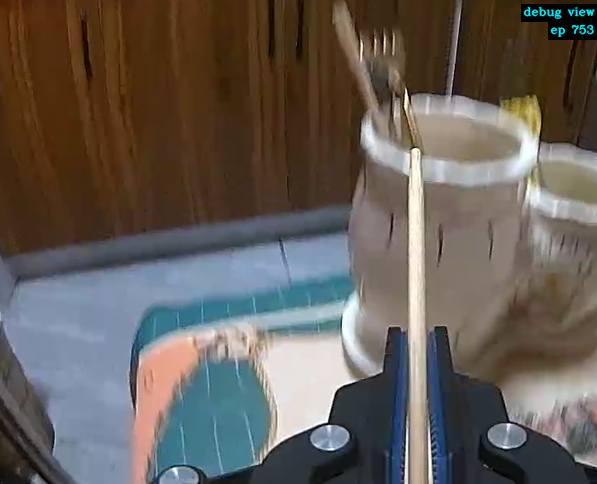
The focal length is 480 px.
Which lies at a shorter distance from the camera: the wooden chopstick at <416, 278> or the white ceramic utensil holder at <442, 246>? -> wooden chopstick
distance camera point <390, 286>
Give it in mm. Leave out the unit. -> 230
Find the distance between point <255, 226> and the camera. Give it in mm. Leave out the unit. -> 1247
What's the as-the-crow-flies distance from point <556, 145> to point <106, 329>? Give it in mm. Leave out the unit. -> 1025
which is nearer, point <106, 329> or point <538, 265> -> point <538, 265>
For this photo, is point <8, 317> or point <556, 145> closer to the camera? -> point <556, 145>
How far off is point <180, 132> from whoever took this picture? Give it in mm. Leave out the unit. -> 1061
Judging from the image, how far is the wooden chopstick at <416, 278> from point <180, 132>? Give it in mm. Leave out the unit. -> 1009
